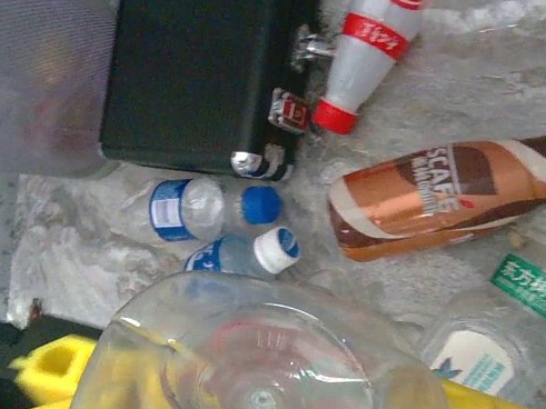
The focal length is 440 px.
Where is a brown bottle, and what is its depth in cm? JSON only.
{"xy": [444, 195], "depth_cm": 23.1}
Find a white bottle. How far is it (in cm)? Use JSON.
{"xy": [384, 19], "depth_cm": 27.4}
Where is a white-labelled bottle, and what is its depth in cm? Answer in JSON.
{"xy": [500, 338], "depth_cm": 21.2}
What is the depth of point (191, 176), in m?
0.431
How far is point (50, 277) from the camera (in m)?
0.615
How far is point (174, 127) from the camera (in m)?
0.361
